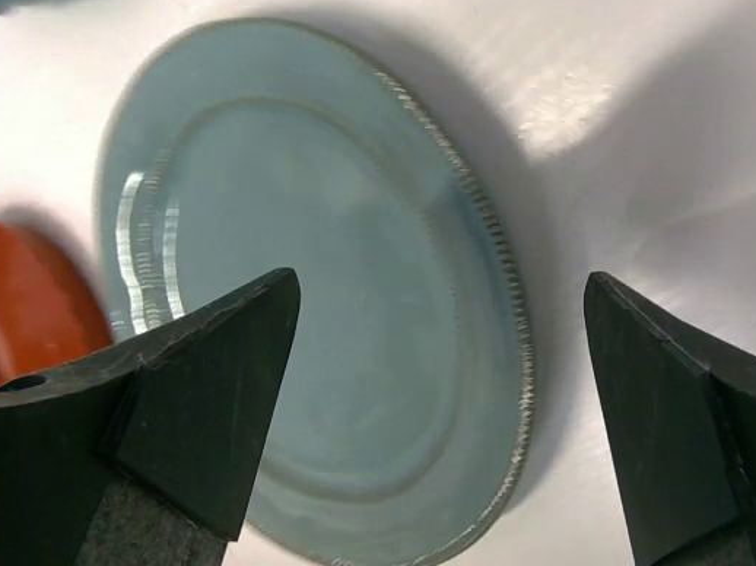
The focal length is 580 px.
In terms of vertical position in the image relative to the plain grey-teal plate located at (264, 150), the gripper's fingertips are further down.
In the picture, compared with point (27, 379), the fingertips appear higher.
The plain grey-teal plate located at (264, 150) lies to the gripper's left.
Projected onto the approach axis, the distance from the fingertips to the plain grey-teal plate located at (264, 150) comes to 0.09m.
